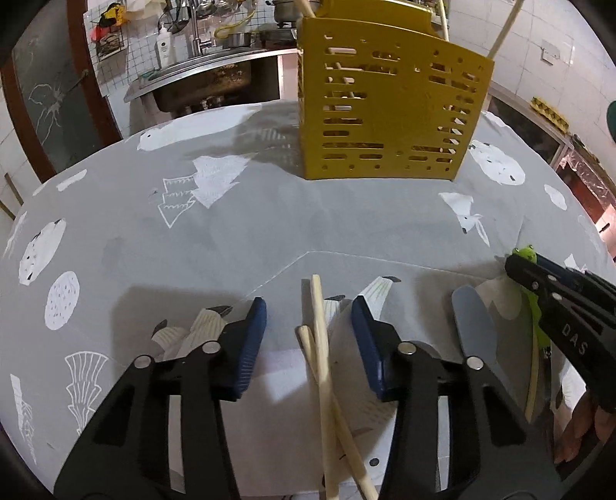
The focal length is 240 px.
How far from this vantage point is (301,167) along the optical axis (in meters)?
0.20

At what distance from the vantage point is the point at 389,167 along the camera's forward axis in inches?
7.28

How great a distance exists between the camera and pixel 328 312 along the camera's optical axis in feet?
0.41

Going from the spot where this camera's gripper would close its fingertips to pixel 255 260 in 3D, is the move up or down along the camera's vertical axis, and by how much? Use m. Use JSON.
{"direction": "up", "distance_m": 0.025}

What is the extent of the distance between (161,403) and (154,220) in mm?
148

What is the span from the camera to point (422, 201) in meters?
0.17

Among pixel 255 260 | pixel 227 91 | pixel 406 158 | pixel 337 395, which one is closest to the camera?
pixel 337 395

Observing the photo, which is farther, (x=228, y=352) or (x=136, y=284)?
(x=136, y=284)

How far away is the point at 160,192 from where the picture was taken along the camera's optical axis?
0.18 meters

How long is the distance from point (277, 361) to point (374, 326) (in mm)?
52

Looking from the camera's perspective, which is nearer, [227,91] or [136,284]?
[136,284]

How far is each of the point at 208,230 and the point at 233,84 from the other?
937 mm

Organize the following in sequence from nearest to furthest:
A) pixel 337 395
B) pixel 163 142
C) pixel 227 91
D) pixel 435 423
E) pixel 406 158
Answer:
1. pixel 435 423
2. pixel 337 395
3. pixel 406 158
4. pixel 163 142
5. pixel 227 91

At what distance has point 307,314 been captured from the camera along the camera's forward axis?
4.86 inches

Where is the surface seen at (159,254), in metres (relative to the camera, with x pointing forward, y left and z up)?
(0.144, 0.104, -0.007)

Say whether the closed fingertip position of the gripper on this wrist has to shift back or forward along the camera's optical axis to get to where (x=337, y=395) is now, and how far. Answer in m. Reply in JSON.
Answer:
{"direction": "back", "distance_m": 0.033}

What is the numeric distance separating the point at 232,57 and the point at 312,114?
2.683ft

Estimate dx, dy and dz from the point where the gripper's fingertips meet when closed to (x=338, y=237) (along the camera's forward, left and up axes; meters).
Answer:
(0.022, -0.020, 0.040)

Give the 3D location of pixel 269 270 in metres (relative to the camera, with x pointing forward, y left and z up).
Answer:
(0.139, 0.023, -0.015)

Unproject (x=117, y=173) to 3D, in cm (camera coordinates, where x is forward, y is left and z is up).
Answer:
(20.5, 22.5, 8.4)

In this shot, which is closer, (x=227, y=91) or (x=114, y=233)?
(x=114, y=233)

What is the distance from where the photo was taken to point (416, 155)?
6.89 inches

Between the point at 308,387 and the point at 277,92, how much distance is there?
1079 mm

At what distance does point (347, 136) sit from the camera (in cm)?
16.0

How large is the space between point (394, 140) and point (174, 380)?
0.649 ft

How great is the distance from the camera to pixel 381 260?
0.467 ft

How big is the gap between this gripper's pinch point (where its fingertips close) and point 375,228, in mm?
70
